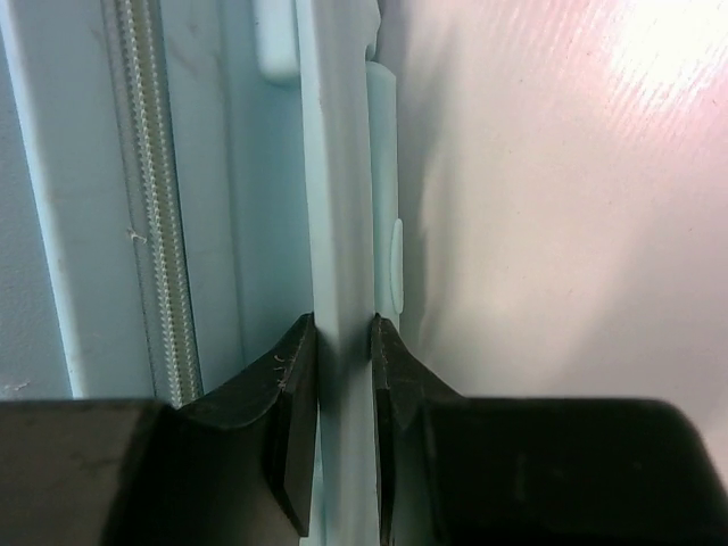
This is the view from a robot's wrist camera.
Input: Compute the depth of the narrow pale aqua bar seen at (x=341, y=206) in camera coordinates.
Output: About 13.6 centimetres.
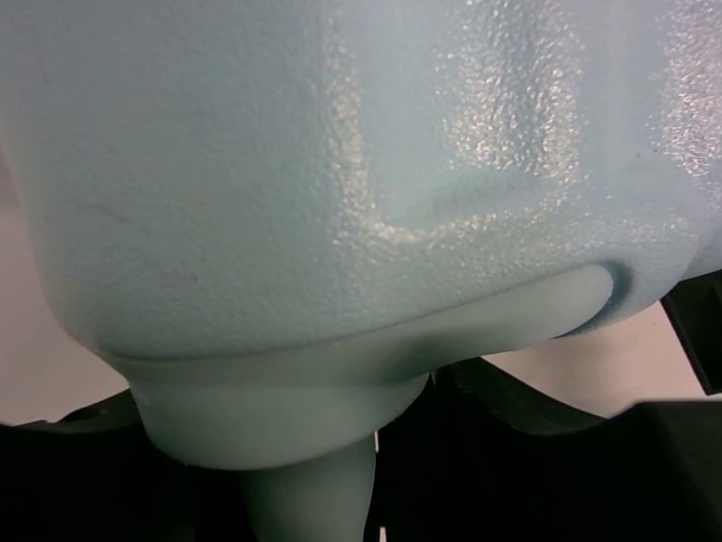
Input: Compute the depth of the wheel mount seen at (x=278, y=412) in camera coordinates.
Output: About 6.4 centimetres.
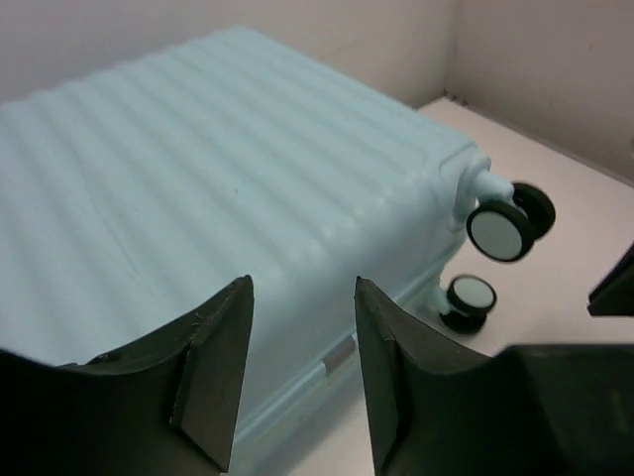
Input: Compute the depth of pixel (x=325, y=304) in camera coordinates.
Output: About 26.0 centimetres.
